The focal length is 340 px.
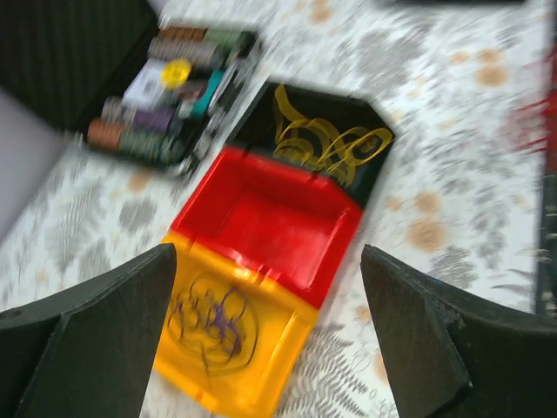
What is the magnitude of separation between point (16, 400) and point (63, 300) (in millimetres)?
27

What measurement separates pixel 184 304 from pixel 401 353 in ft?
1.09

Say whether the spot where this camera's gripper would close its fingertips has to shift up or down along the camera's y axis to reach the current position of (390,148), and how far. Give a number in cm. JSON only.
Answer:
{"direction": "up", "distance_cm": 9.5}

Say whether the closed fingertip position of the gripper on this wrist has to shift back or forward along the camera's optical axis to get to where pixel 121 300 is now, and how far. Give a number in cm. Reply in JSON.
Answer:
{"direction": "back", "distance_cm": 5.3}

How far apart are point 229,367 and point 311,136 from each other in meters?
0.31

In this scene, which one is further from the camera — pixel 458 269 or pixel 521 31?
pixel 521 31

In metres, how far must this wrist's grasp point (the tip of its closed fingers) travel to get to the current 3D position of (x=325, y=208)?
0.26

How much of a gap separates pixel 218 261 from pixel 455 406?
0.29 meters

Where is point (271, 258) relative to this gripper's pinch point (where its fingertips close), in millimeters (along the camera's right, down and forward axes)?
(1, 38, 268)

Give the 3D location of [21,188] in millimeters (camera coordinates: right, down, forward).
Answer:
(-402, -38, 542)

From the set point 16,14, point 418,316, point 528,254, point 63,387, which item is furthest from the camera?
point 16,14

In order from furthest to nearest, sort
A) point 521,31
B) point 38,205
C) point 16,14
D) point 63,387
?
point 38,205
point 521,31
point 16,14
point 63,387

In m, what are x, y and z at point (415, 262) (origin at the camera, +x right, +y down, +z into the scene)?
(0.160, 0.056, 0.379)

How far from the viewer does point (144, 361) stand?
0.379ft

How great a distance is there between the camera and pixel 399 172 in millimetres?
432

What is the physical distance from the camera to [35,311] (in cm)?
7.5

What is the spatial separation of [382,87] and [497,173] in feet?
0.65

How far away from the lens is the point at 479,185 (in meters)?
0.40

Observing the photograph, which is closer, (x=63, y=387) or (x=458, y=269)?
(x=63, y=387)

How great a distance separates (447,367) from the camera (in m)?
0.08

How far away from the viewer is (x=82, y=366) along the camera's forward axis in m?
0.08

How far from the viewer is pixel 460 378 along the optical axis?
2.87 inches

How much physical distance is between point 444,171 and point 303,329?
26.0 centimetres

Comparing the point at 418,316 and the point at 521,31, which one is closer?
the point at 418,316

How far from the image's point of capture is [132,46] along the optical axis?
604 mm

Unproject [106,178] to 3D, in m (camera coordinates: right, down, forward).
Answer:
(-0.262, -0.054, 0.539)

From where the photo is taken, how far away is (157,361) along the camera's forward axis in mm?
313
